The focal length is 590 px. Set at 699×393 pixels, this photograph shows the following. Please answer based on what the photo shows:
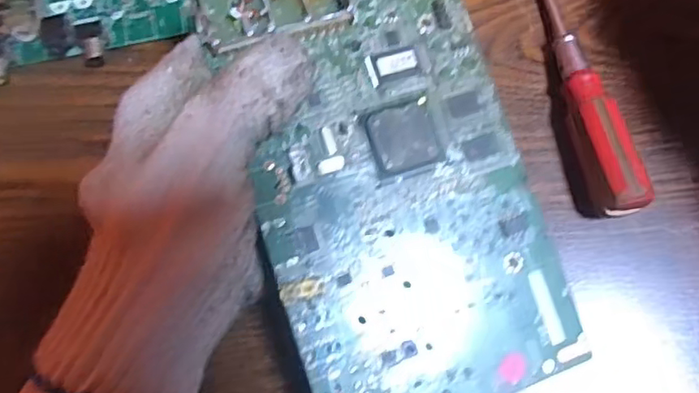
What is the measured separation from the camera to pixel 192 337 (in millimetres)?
204

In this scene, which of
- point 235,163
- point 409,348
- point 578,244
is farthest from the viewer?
point 578,244

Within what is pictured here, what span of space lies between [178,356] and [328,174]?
0.080 meters

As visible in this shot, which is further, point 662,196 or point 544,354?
point 662,196

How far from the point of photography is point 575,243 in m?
0.260

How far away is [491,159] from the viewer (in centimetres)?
22.8

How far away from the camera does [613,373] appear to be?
25.1cm

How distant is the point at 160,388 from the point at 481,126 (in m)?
0.148

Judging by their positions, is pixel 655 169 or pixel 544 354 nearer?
pixel 544 354

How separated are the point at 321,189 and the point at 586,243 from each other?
0.126 metres

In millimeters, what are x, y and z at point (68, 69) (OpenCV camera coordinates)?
(-129, -59, 277)

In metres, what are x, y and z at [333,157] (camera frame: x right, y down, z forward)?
(-0.006, -0.015, 0.220)

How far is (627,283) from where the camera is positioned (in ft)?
0.845

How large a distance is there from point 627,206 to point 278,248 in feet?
0.464

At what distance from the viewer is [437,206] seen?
223 millimetres

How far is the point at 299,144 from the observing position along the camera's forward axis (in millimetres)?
219

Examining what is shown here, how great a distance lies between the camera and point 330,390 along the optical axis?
211 millimetres

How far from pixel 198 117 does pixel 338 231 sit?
0.209 ft

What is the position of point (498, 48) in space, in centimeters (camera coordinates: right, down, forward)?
(7.3, -7.2, 27.9)

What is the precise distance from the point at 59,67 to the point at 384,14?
0.155 m

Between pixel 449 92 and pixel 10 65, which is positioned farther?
pixel 10 65

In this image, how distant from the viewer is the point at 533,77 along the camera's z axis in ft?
0.905

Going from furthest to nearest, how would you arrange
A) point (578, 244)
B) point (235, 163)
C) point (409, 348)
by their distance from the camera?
point (578, 244) > point (409, 348) > point (235, 163)
